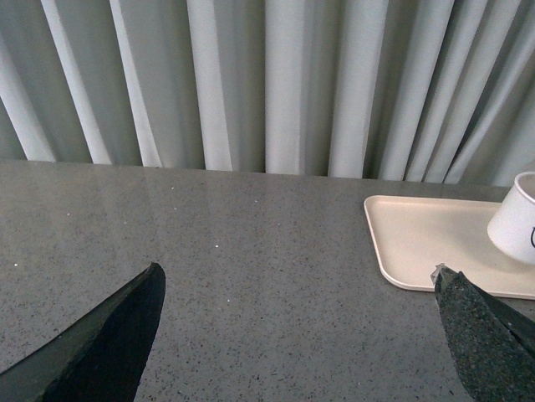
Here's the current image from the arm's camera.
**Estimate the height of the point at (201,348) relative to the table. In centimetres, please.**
Its height is 0.0 cm.

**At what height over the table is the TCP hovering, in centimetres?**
I'd estimate 23.2 cm.

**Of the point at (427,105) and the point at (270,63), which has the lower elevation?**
The point at (427,105) is lower.

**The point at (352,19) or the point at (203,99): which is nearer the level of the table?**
It's the point at (203,99).

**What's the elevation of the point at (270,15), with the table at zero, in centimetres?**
It's 29.4 cm up.

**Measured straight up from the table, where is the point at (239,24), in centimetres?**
It's 28.0 cm up.

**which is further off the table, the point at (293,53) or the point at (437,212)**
It's the point at (293,53).

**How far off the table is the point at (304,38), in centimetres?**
Its height is 26.1 cm.

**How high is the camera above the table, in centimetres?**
It's 30.3 cm up.

